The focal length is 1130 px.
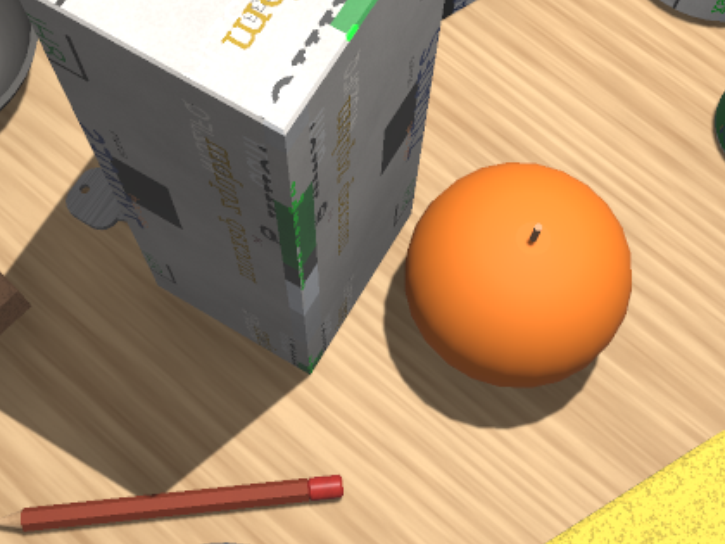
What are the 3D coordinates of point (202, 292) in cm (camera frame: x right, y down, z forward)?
(-5.8, 0.8, 41.2)

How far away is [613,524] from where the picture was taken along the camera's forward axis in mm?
386

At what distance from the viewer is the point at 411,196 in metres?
0.435

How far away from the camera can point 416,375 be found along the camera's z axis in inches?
17.18

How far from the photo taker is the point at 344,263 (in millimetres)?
378

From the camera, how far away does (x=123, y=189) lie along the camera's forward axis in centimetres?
34.7

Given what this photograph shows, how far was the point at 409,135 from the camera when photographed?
0.367 metres

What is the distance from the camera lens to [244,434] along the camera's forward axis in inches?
16.84

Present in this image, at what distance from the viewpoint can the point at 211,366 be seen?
436 millimetres

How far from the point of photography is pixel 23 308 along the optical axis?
1.435 ft

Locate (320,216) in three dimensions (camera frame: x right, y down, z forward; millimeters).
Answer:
(-12, -15, 308)
